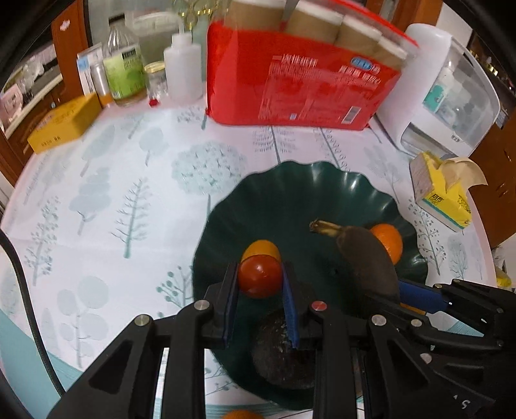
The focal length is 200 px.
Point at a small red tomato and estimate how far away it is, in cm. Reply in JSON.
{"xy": [260, 276], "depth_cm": 10.3}
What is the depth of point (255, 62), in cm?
16.4
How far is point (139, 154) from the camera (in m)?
0.22
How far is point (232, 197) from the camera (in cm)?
17.3
